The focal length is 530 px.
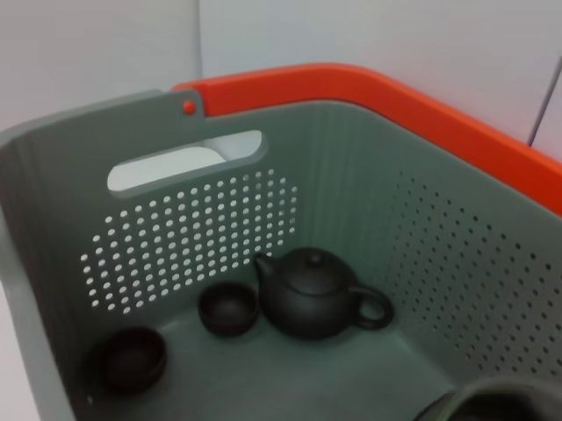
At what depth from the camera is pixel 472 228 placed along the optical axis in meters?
0.333

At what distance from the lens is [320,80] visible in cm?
37.3

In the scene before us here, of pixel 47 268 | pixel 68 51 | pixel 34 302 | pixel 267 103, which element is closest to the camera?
pixel 34 302

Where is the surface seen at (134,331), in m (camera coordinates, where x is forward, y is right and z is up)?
(0.393, -0.111, -0.088)

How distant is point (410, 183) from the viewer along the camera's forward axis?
36.3 centimetres

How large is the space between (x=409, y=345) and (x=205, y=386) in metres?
0.157

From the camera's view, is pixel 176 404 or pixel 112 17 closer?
pixel 176 404

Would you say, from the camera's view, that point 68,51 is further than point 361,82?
Yes

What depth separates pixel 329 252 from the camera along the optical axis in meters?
0.441

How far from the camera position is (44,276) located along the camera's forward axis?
0.316 meters

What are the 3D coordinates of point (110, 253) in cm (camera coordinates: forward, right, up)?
(35.7, -11.8, -2.7)

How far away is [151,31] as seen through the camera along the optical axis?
0.554 m

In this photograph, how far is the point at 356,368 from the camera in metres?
0.393

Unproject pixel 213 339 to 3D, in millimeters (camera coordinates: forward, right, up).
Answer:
(407, -55, -98)

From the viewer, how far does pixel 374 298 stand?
16.68 inches

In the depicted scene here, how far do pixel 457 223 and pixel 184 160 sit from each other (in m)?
0.339

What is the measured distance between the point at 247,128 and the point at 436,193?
0.135 meters

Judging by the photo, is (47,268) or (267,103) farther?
(267,103)

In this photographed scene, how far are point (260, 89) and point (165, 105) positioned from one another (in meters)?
0.067

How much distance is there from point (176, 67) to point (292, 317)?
0.333m

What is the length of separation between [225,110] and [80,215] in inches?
4.46

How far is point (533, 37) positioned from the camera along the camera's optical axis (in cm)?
30.1

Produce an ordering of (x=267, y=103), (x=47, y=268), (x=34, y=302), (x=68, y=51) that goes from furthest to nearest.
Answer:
(x=68, y=51)
(x=267, y=103)
(x=47, y=268)
(x=34, y=302)
